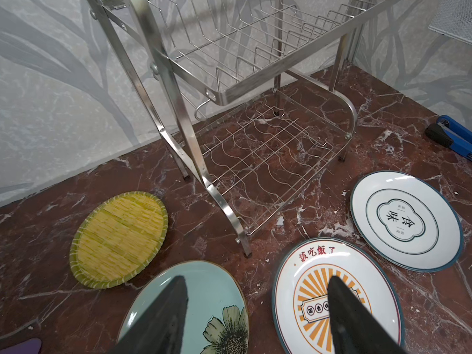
Which direction along the image's vertical axis must the gripper shift to point at the teal plate located at [215, 336]? Answer: down
Under 200 mm from my fingertips to the yellow ribbed plate located at [119, 237]? (yes/no) Answer: No.
whats the distance to the white orange-sunburst plate located at [321, 258] from the gripper fingers
Measure in mm. Digits only. Answer: 338
Identify whether the teal plate located at [215, 336] is left or right of the gripper in the image. Answer: left
Measured only along the gripper's pointing direction, how far away from the fingertips is the teal plate located at [215, 336]? Measure in mm. Digits only. Answer: 125
